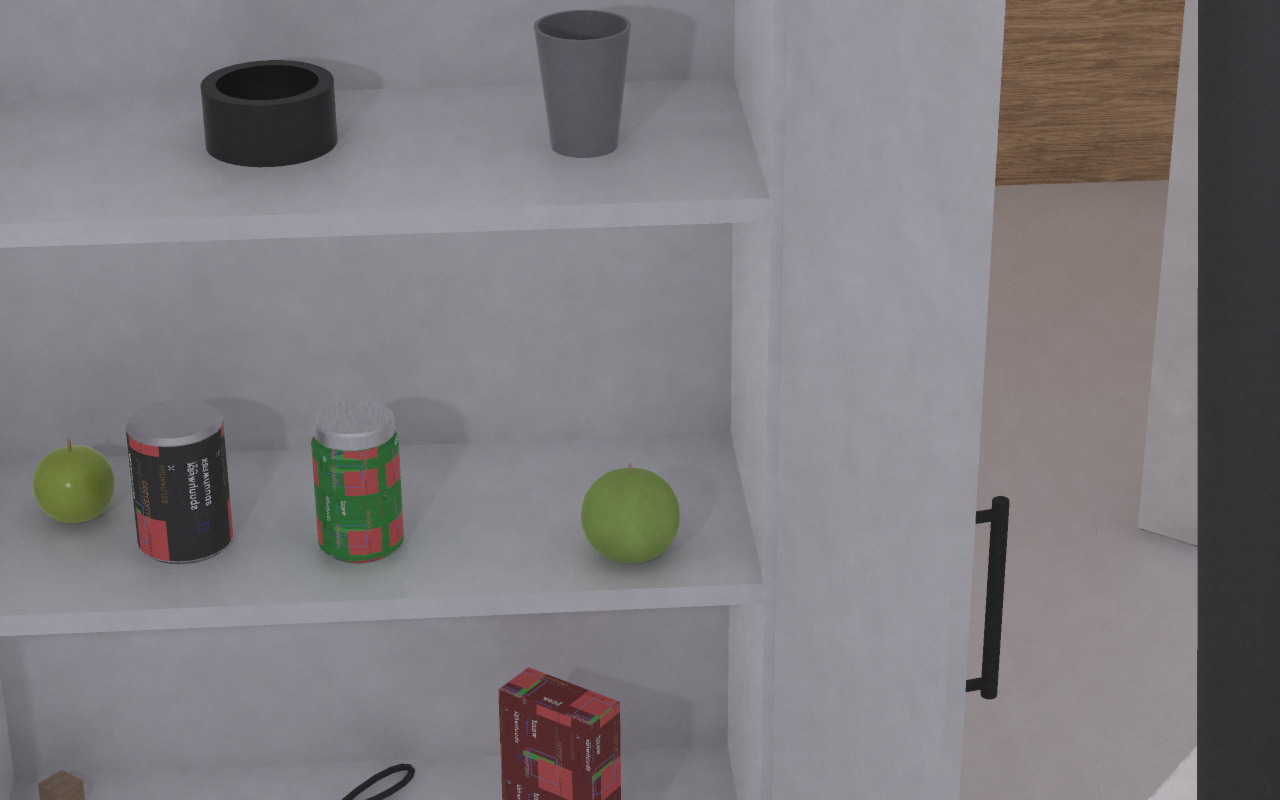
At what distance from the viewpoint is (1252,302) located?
1.242 ft

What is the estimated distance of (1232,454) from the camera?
1.284ft

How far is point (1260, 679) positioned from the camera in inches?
15.85

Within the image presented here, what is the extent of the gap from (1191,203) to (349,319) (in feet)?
2.913

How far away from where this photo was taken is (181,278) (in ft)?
6.999

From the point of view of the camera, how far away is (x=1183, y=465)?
8.826ft

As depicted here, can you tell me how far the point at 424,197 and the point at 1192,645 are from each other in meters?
1.041

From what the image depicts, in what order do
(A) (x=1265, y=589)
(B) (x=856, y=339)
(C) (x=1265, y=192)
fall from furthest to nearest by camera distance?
(B) (x=856, y=339) > (A) (x=1265, y=589) > (C) (x=1265, y=192)

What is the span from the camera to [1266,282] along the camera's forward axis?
375 millimetres

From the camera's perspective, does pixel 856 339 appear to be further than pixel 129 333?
No

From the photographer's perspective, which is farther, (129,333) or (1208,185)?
(129,333)

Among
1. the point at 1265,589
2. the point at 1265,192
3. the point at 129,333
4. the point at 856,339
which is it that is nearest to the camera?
the point at 1265,192

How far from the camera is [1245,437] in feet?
1.274

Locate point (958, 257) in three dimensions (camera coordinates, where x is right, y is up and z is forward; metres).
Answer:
(0.189, 0.085, 1.562)

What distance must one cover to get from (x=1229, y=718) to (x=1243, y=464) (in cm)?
4.5

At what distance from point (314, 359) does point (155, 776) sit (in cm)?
43.3

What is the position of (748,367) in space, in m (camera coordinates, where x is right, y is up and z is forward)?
(0.085, 0.025, 2.064)

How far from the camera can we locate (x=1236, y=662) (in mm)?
405

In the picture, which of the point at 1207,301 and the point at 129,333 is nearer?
the point at 1207,301

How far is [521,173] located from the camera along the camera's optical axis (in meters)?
1.912

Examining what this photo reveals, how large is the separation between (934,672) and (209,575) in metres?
0.618

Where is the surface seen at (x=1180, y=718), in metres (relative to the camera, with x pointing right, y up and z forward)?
(0.501, -0.295, 2.440)
